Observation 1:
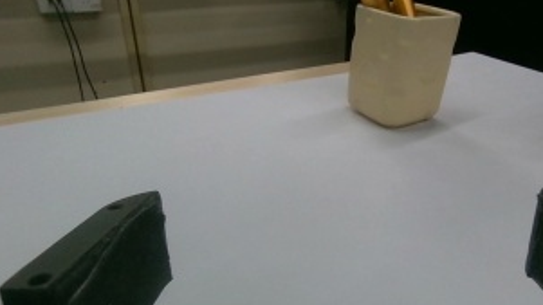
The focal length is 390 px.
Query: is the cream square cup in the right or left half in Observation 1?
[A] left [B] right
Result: B
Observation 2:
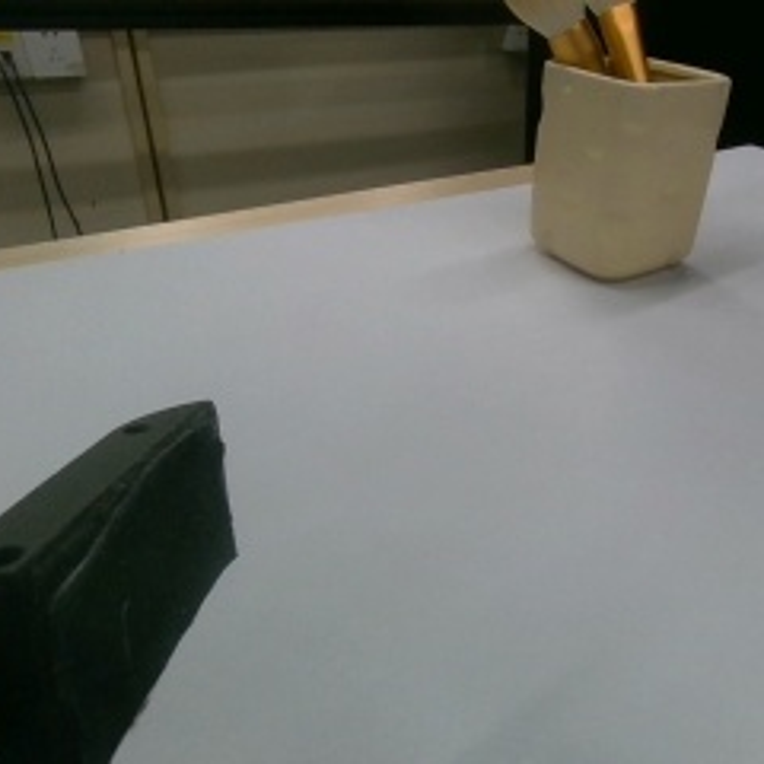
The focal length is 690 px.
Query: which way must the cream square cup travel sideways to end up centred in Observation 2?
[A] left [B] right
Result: A
